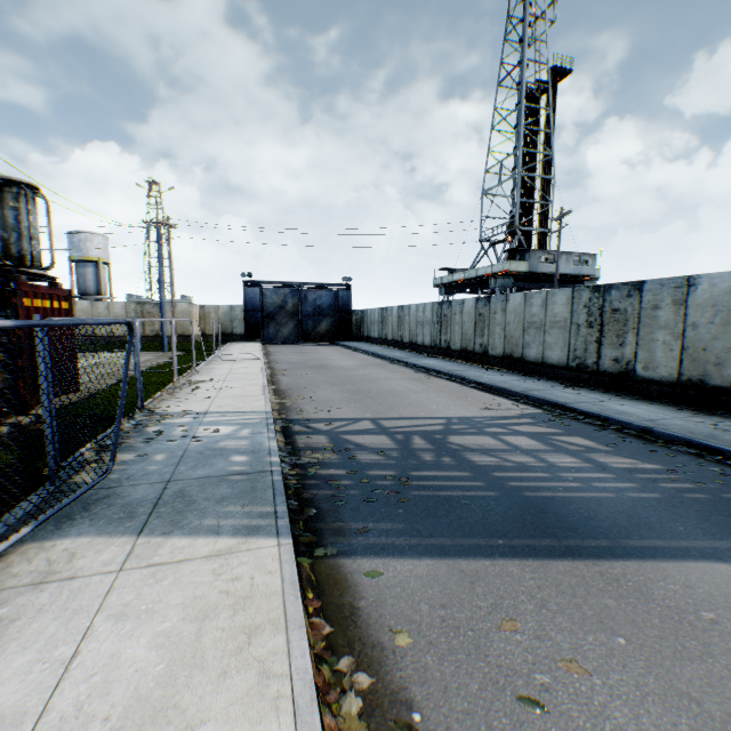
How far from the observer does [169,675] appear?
7.36ft

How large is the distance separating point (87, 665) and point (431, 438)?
19.9 feet

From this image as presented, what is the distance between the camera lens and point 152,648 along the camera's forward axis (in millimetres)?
2430

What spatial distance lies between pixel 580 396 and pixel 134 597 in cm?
1144

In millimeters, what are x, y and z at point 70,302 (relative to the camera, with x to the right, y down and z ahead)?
(-8488, -1822, 10508)

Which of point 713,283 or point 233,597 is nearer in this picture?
point 233,597

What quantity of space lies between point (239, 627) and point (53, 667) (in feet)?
3.62

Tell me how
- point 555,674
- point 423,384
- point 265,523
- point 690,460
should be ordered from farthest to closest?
1. point 423,384
2. point 690,460
3. point 265,523
4. point 555,674

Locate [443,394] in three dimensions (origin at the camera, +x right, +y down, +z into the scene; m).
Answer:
(2.57, 0.96, 11.99)

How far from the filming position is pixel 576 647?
2693 millimetres

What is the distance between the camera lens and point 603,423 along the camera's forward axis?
28.3 ft

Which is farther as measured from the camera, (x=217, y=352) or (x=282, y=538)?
(x=217, y=352)

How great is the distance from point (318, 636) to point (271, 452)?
3.55 meters

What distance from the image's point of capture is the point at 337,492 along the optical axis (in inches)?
200

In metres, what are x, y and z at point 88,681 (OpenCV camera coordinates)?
(-1.67, 1.91, 2.21)

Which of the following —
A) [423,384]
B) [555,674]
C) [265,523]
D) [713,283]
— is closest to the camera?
[555,674]

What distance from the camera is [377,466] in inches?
237

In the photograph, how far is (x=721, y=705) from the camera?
2291mm

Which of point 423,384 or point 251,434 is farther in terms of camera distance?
point 423,384

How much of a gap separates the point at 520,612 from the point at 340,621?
1472mm

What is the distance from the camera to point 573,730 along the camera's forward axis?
2143 mm

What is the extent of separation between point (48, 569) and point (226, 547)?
147 cm

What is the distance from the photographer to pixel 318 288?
38.2 meters
